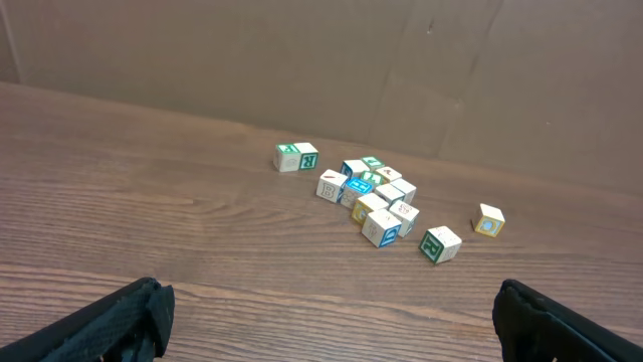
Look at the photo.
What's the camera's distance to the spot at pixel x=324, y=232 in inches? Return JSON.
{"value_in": 14.9}
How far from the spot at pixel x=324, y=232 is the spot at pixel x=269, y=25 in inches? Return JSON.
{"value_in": 14.0}
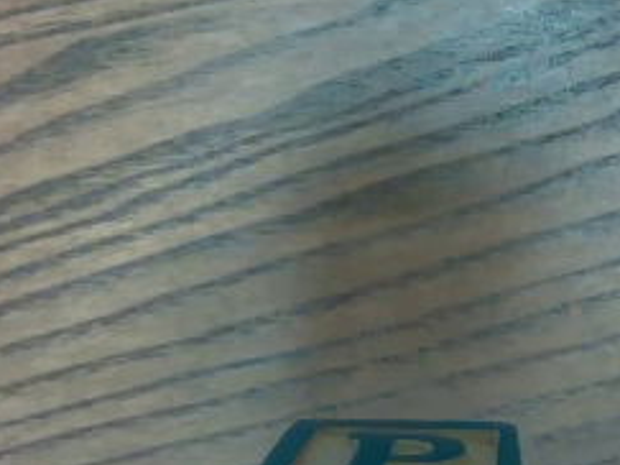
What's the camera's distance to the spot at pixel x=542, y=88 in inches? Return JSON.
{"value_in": 6.6}
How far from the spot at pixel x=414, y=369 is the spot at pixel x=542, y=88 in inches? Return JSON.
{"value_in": 2.6}
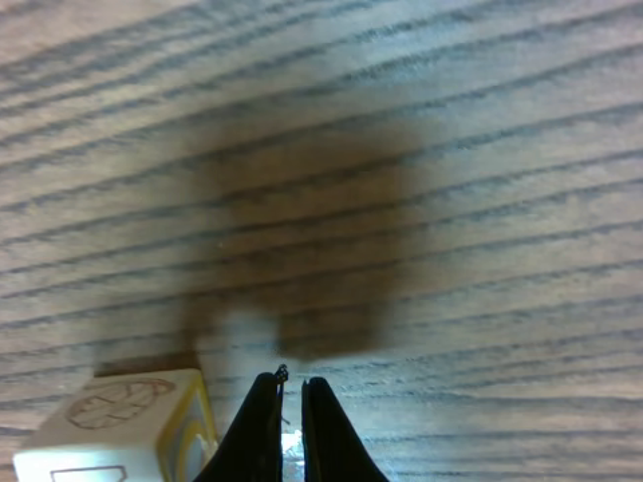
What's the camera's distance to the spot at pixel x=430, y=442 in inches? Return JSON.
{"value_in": 4.4}
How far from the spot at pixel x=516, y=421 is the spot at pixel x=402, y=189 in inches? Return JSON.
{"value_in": 2.6}
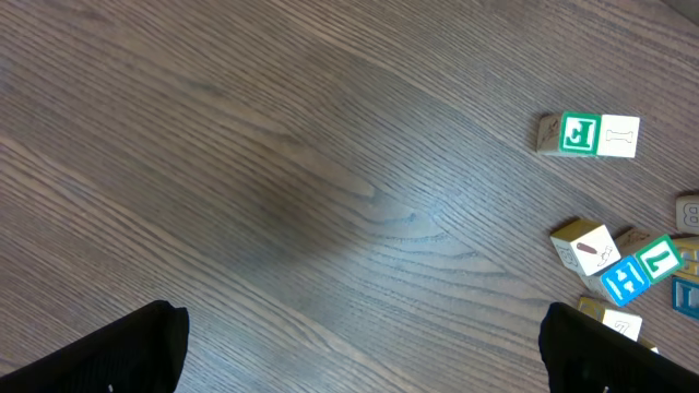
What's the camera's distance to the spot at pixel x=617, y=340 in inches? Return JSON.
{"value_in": 2.8}
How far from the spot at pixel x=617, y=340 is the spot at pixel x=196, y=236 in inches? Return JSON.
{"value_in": 11.4}
